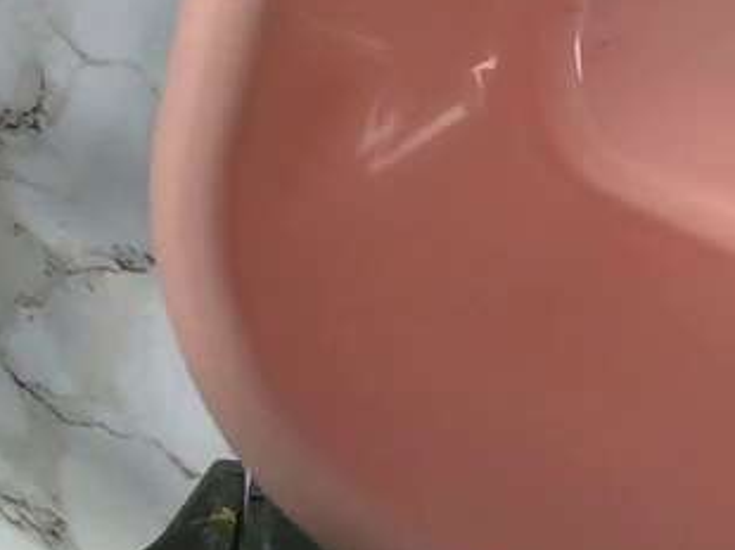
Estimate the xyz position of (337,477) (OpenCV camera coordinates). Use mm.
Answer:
(-2, 17, 76)

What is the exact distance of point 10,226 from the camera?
18.3cm

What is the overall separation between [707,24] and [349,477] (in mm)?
80

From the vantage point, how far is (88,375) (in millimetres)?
191

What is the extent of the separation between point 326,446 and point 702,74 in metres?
0.078

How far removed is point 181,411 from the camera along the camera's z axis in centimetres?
18.5

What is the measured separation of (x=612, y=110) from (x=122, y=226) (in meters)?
0.091

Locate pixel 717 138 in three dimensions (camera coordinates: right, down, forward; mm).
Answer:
(45, -17, 128)

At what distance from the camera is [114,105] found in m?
0.164

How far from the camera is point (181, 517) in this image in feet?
0.367

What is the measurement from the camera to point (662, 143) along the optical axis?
0.130 meters

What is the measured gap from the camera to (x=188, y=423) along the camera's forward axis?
0.607 ft

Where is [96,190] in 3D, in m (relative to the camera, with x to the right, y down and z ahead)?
(-0.051, -0.016, 0.172)

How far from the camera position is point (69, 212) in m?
0.177

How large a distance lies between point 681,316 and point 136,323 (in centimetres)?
10.5

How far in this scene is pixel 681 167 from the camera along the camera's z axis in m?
0.130

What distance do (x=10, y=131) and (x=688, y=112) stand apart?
119 mm

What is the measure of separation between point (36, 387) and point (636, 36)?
0.140 m
